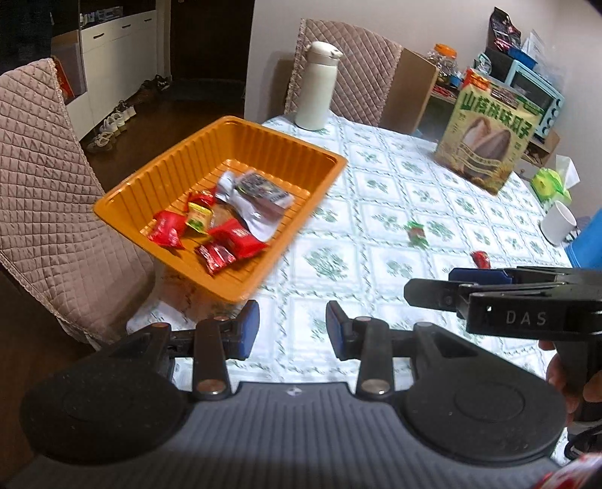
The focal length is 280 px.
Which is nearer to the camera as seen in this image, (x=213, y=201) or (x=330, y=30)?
(x=213, y=201)

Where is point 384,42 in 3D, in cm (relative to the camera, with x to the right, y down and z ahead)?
(37.2, -80.4, 90.6)

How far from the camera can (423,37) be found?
3.248ft

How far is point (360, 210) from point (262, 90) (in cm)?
117.8

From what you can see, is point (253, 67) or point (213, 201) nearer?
point (213, 201)

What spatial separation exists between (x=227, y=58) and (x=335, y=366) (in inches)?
117.75

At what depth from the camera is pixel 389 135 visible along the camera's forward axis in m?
0.612

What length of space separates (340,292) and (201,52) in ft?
9.920

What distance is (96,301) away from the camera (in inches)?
21.82

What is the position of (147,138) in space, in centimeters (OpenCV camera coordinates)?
(-106.2, -71.9, 175.1)

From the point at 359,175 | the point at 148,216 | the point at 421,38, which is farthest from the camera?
the point at 421,38

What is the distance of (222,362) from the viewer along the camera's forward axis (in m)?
0.071

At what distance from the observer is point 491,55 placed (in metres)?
0.905

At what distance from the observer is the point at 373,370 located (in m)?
0.067

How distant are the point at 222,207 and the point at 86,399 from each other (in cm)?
32.7

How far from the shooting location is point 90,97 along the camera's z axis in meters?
1.440

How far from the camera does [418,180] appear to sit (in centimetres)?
50.2

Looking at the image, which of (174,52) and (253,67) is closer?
(253,67)

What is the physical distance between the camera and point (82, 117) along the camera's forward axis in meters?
1.433

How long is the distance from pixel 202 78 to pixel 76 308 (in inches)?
111.61

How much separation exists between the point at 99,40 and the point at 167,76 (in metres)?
1.266

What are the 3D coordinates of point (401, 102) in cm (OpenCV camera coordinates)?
(47.7, -60.0, 107.4)

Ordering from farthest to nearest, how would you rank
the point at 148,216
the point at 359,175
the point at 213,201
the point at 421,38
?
the point at 421,38 > the point at 359,175 > the point at 213,201 > the point at 148,216
